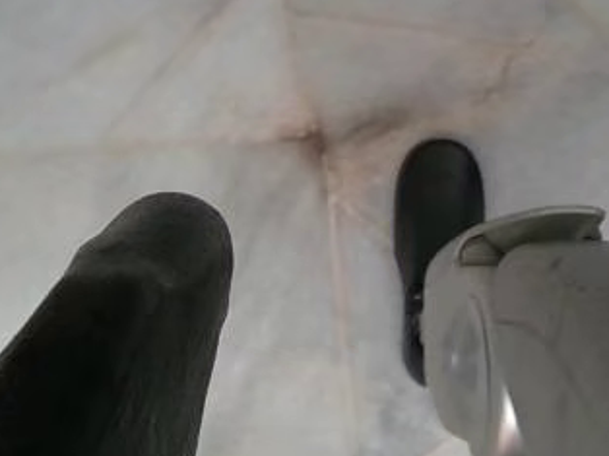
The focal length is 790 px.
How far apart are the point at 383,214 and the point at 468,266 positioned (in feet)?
1.056

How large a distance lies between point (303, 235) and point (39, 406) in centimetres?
54.4

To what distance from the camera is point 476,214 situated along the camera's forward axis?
570 millimetres

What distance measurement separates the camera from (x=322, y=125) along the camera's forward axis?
1.957 feet

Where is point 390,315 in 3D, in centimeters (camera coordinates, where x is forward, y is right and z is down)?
(61.0, 6.7, 6.7)

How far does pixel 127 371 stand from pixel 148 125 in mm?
560

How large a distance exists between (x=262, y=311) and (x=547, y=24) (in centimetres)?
30.8

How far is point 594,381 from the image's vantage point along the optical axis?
0.480 feet

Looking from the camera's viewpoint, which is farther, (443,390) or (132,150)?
(132,150)

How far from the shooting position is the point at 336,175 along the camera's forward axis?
600 millimetres

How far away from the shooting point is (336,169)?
60.0 centimetres

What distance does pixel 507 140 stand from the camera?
58.1 centimetres

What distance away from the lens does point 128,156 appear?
62.1 centimetres

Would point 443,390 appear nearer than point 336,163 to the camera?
Yes

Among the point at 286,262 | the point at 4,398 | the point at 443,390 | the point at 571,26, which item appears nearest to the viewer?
the point at 4,398

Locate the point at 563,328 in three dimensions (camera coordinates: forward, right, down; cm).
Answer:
(17.1, 5.8, 2.3)

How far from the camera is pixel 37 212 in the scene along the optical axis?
63.7 cm

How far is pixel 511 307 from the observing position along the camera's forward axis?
20.5 cm

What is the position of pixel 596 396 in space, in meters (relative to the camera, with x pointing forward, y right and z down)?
(0.142, 0.054, 0.032)

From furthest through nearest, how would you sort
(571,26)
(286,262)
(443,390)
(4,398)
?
(286,262) → (571,26) → (443,390) → (4,398)

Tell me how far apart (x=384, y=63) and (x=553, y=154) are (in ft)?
0.476

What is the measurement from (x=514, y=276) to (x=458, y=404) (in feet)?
0.242
